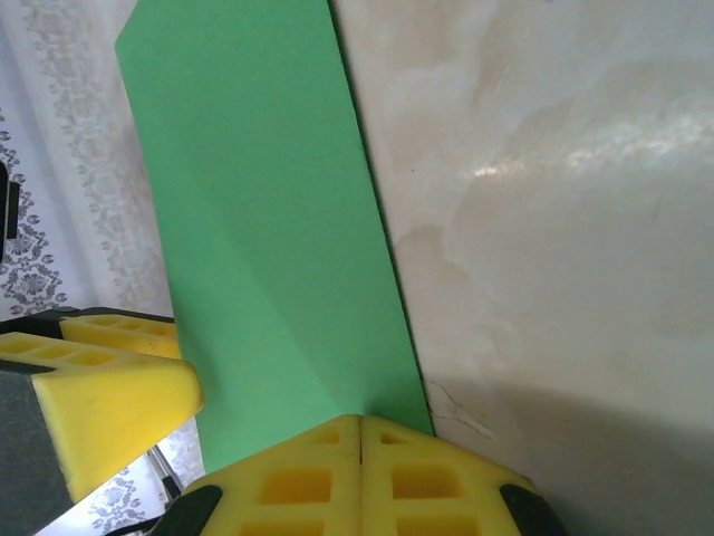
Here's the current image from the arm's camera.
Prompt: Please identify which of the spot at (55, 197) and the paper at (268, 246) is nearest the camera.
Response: The paper at (268, 246).

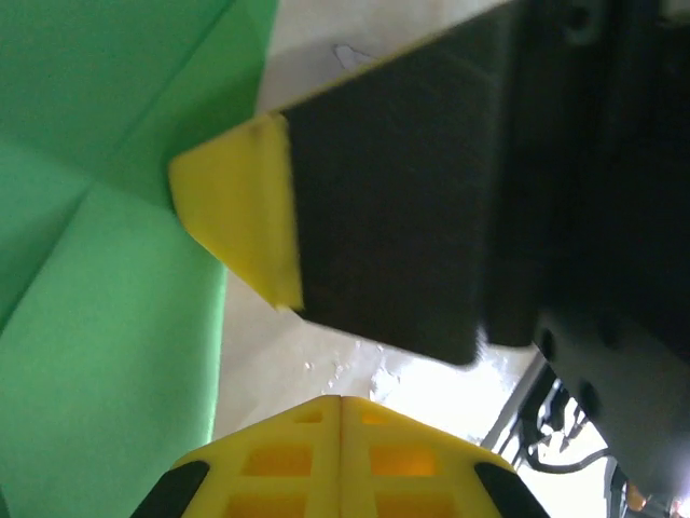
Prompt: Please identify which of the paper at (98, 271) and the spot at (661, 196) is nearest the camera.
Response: The spot at (661, 196).

